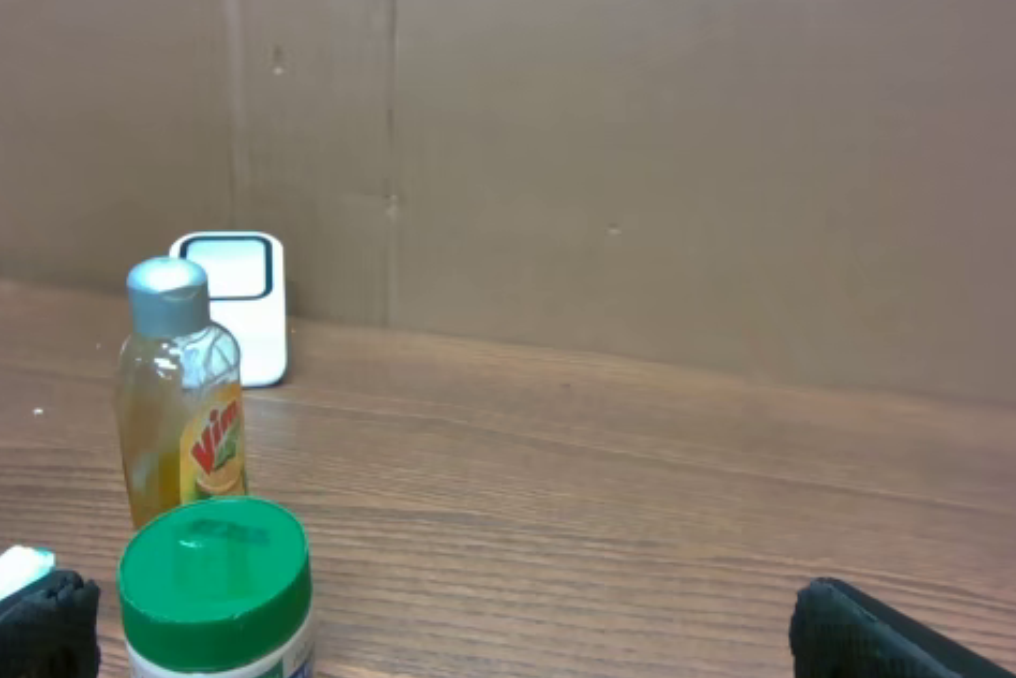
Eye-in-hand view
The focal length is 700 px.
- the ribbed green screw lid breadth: 0.062 metres
